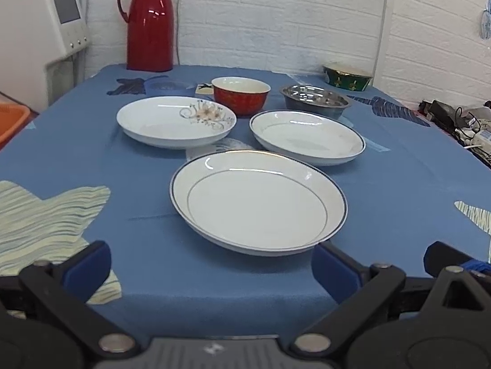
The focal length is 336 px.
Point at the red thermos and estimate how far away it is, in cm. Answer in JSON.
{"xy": [149, 21], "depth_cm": 84.6}
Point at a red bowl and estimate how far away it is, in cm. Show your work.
Location: (241, 95)
Edges: (213, 90), (265, 102)
Size in pixels = √((265 − 213)² + (102 − 90)²) = 53 px
True size ≈ 9.4 cm
Distance = focal length × true size / size in pixels = 336 × 9.4 / 53 = 59.6 cm
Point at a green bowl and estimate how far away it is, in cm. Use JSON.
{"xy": [348, 77], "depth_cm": 89.2}
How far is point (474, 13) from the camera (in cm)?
92.6
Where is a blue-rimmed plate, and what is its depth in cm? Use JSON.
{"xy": [258, 203], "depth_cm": 35.1}
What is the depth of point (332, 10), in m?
0.949
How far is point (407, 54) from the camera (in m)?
1.014
